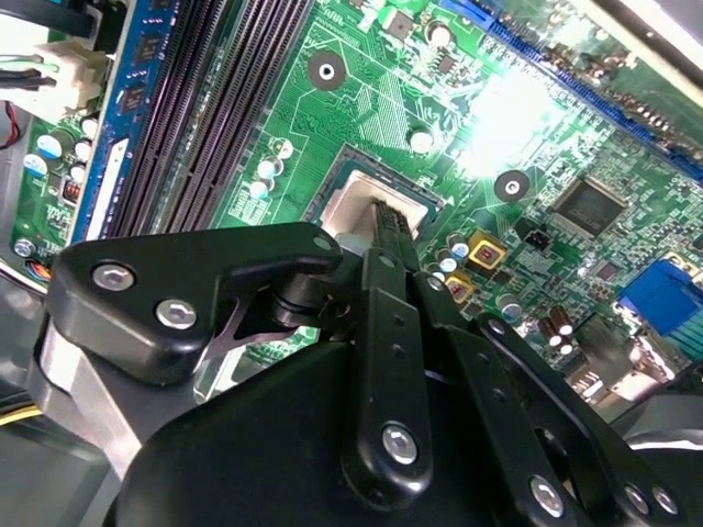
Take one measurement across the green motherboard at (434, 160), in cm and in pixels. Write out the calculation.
True size ~ 15.6 cm
Edge pixels: (274, 95), (664, 254)
Apparent size = sqrt((664 - 274)**2 + (254 - 95)**2) = 421 px
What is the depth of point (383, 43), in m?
0.133
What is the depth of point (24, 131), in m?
0.159
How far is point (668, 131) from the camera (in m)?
0.106
